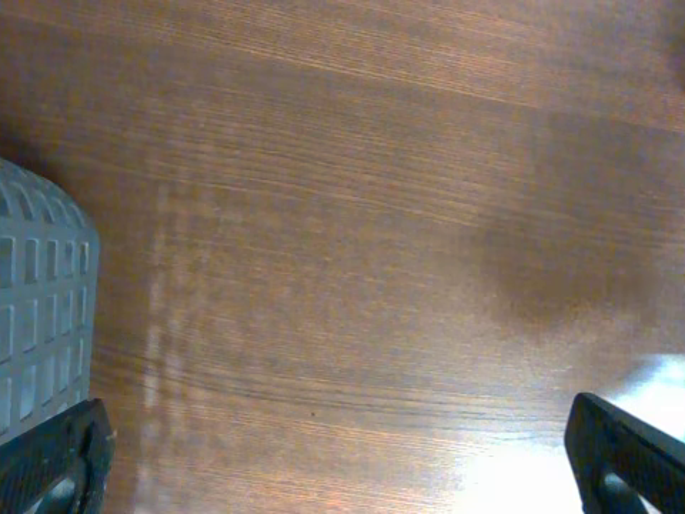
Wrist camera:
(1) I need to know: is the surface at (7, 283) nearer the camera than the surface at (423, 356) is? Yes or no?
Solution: Yes.
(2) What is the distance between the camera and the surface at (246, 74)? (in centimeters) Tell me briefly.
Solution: The depth is 37.0 centimeters.
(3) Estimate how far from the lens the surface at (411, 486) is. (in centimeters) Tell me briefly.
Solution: Somewhere near 37.9 centimeters.
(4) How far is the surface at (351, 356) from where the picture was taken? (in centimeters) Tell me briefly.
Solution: The surface at (351, 356) sits about 37.6 centimeters away.
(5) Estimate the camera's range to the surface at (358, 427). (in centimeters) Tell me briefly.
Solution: It's about 37.6 centimeters away.
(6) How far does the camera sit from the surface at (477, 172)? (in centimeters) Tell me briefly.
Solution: Estimated at 37.9 centimeters.
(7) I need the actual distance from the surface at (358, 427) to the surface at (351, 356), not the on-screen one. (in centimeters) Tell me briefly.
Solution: I'd say 5.9 centimeters.
